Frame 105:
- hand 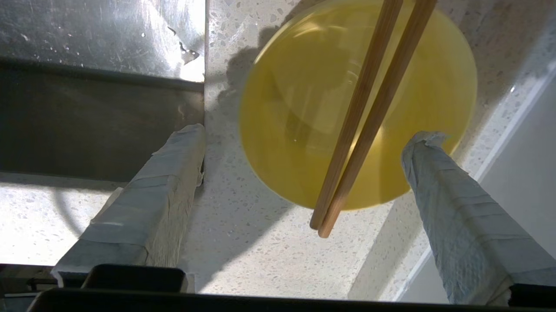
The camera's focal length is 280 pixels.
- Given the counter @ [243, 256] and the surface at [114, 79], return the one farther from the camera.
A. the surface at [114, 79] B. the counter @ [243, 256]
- A
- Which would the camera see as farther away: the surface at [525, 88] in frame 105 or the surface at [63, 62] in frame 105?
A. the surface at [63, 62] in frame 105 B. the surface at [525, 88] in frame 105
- A
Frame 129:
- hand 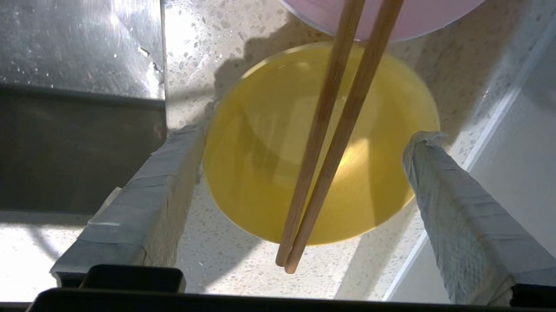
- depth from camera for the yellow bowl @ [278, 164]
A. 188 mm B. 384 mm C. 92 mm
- A
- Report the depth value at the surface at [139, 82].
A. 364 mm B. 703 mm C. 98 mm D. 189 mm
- A
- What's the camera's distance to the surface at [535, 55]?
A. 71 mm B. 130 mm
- B
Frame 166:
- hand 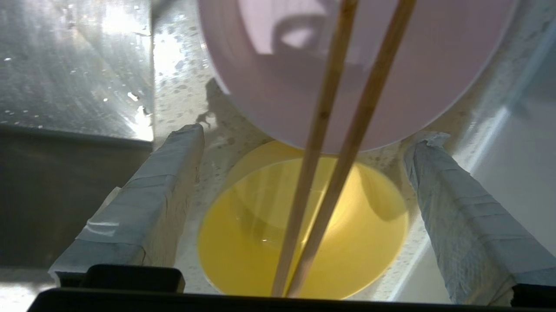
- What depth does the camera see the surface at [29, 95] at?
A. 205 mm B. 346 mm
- B
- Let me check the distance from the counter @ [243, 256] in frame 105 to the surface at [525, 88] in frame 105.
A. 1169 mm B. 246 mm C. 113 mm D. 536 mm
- B
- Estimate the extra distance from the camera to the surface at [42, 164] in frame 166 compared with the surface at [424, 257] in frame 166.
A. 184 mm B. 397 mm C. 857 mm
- A
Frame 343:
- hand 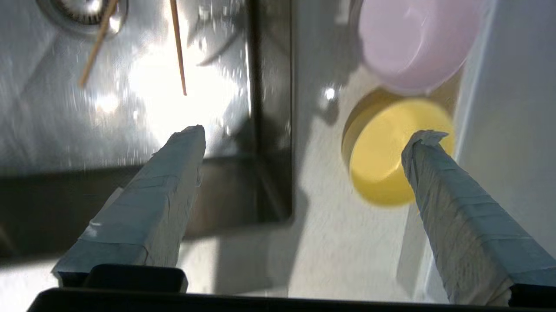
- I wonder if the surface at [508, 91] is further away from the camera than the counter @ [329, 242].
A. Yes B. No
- B
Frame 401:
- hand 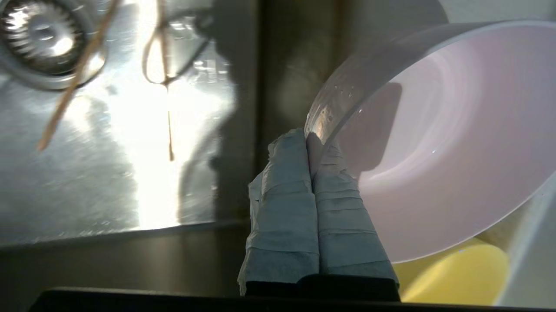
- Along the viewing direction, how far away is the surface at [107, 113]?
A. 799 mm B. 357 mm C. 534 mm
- B
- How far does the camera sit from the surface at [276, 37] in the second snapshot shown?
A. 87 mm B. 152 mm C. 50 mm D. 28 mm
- B
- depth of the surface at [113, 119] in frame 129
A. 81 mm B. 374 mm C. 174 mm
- B
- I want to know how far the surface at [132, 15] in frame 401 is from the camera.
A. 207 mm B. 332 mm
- B
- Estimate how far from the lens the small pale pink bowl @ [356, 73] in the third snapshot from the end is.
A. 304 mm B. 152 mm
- B
